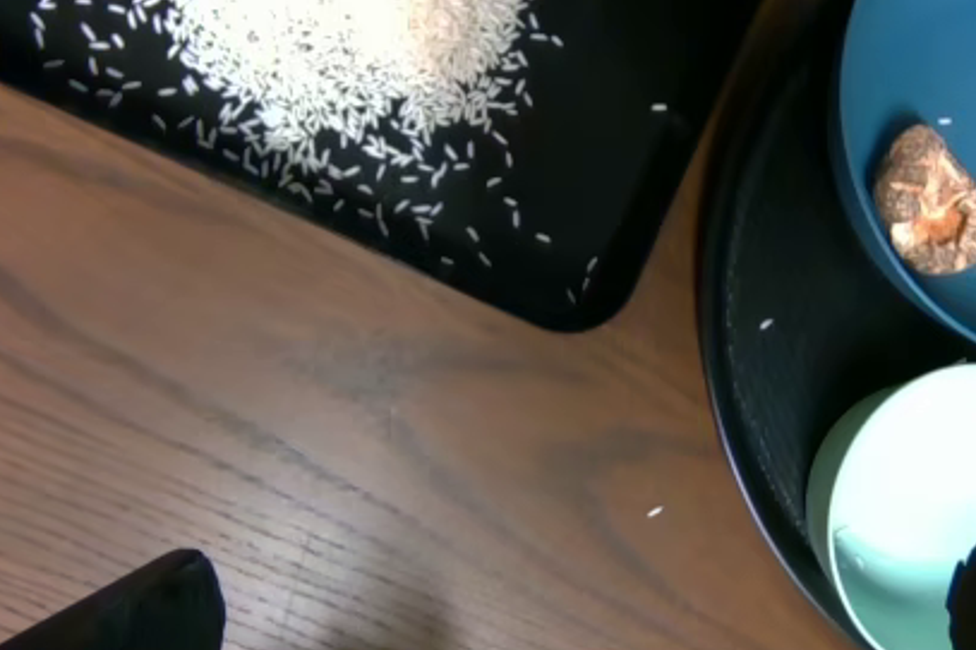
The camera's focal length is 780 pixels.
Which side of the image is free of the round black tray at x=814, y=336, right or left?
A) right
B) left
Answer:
B)
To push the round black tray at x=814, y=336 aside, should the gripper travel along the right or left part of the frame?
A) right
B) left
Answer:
A)
